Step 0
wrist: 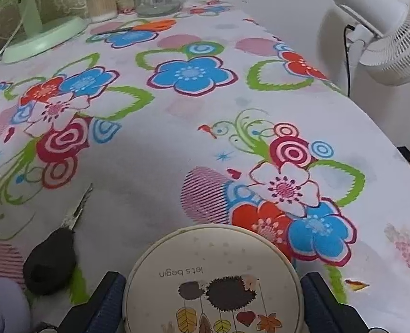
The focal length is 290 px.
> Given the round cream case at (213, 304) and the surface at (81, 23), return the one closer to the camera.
The round cream case at (213, 304)
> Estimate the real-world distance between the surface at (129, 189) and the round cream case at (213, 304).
3.4 in
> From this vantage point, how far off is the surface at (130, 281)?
4.4 in
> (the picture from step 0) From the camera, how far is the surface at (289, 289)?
4.2 in
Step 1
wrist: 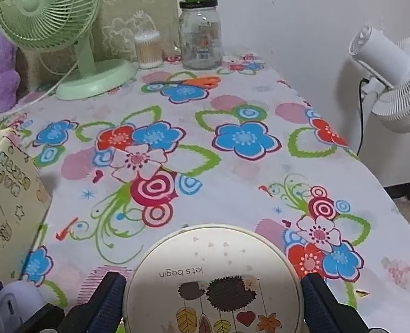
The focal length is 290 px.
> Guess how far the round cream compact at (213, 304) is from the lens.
4.1 in
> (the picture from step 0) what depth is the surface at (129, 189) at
6.5 in
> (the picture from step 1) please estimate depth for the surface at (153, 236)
9.6 in
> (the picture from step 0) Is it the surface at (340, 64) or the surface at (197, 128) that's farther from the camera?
The surface at (340, 64)
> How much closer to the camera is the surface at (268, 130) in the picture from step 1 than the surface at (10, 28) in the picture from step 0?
5.0 in
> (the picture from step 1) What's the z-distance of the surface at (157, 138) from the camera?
14.4 in
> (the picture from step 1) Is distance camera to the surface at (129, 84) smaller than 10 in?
No
